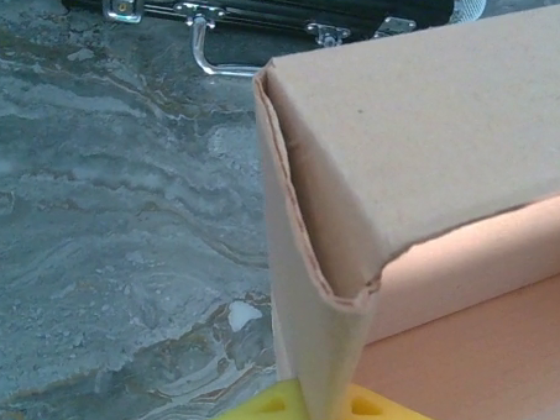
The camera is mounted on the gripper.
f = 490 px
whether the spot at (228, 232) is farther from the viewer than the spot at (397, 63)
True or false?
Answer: True
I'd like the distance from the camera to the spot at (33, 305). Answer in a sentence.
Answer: The spot at (33, 305) is at a depth of 28.1 centimetres.
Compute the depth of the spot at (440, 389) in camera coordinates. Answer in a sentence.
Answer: The estimated depth of the spot at (440, 389) from the camera is 13.3 centimetres.
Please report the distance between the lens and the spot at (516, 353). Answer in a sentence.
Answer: The spot at (516, 353) lies at roughly 13.9 centimetres from the camera.
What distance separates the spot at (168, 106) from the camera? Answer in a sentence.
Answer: From the viewpoint of this photo, the spot at (168, 106) is 34.3 centimetres away.
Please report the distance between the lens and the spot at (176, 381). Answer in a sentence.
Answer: The scene depth at the spot at (176, 381) is 28.9 centimetres.
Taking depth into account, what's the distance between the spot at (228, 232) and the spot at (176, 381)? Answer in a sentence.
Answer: The segment joining the spot at (228, 232) and the spot at (176, 381) has a length of 9.9 centimetres.
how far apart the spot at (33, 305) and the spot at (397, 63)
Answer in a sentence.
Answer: The vector from the spot at (33, 305) to the spot at (397, 63) has a length of 27.4 centimetres.
